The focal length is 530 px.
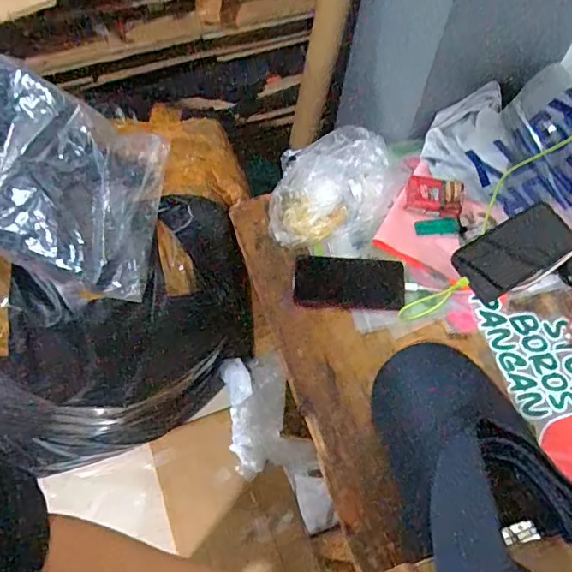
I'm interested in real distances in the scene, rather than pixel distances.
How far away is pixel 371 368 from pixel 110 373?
0.402m

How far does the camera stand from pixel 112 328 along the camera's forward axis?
77.0 cm

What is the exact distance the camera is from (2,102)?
0.683m

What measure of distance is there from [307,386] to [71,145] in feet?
1.372

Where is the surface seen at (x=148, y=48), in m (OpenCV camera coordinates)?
(-0.265, -0.458, 1.013)

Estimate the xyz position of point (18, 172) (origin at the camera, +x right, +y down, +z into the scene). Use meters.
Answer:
(-0.321, -0.136, 0.631)

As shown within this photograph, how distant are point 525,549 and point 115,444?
2.950ft

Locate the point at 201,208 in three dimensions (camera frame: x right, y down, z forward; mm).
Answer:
(-122, -112, 757)

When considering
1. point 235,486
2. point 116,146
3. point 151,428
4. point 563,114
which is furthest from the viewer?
point 235,486

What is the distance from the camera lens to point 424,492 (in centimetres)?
60.6

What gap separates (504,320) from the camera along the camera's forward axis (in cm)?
72.6

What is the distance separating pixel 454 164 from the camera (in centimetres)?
81.7

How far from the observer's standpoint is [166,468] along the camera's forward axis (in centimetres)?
131.9

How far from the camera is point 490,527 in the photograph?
574 mm

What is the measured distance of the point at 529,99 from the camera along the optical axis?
79.8 centimetres

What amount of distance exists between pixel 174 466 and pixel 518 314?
3.077 ft

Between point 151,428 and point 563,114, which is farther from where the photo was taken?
point 151,428

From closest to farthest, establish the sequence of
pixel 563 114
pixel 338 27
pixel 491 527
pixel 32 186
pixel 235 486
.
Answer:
pixel 491 527 < pixel 32 186 < pixel 563 114 < pixel 338 27 < pixel 235 486

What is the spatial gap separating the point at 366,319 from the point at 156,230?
0.313 m

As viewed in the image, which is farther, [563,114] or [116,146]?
[563,114]

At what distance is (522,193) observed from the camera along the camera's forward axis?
2.609 feet

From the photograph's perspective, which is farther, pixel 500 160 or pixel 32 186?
pixel 500 160

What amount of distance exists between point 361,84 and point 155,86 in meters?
0.461
